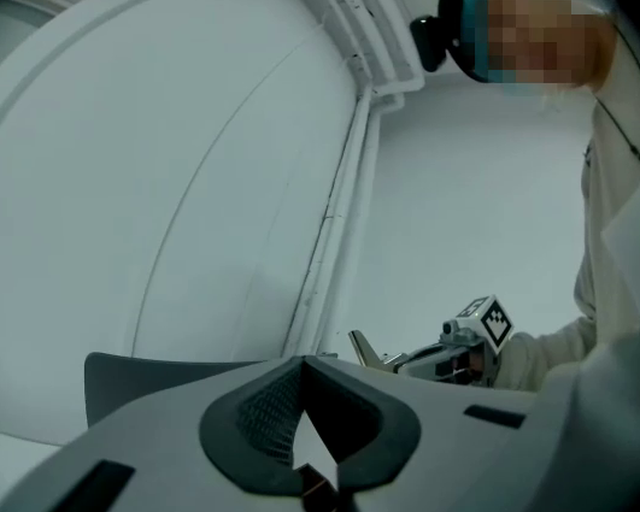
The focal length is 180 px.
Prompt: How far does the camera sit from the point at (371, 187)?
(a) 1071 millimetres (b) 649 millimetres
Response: (a)

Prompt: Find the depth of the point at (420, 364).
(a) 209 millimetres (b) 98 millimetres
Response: (a)

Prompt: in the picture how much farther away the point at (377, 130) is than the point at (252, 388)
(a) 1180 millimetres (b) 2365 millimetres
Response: (a)

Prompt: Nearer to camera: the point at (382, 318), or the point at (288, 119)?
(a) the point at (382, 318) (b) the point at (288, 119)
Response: (b)

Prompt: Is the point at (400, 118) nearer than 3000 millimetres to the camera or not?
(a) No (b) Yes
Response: (b)

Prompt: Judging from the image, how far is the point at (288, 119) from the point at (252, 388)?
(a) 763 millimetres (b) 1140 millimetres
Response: (a)

